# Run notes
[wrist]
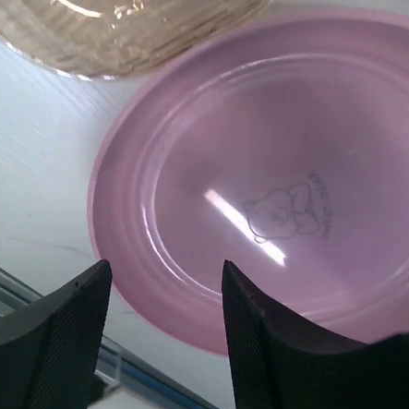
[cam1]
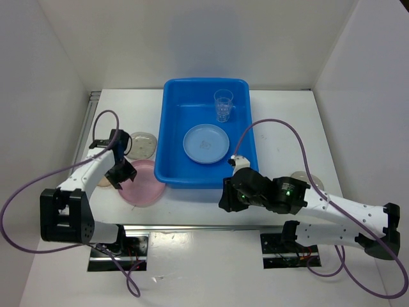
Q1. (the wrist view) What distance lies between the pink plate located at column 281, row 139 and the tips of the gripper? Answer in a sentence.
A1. Measured from the fingertips, the pink plate located at column 281, row 139 is 8.4 centimeters away.

